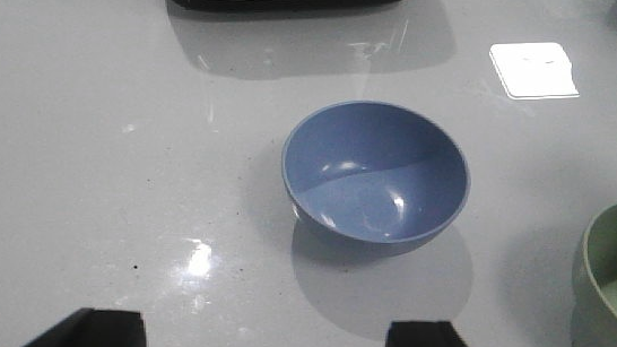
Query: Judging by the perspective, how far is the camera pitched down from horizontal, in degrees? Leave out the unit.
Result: 49
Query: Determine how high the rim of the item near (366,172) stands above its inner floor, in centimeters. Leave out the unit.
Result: 5.5
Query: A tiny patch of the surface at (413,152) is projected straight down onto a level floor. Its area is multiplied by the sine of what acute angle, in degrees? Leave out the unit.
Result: 24
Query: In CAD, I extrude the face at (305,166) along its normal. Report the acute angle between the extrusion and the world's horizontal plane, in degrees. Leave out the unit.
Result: 27
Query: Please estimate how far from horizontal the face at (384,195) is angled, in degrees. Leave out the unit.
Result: 7
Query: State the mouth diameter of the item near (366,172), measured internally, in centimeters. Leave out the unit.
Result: 12.9
